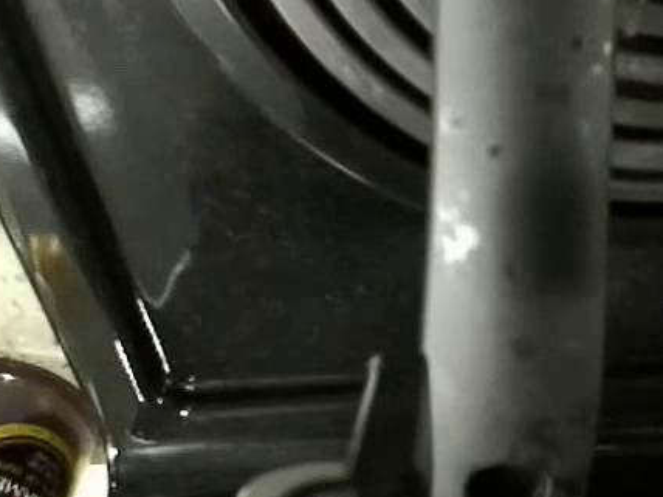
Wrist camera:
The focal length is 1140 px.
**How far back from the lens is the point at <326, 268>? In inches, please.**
About 11.9 in.

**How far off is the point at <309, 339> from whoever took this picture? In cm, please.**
About 32.0 cm.

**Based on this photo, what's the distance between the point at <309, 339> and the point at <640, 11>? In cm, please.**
About 13.6 cm.

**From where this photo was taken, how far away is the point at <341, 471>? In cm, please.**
About 12.4 cm.

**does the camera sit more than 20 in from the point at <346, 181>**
No.

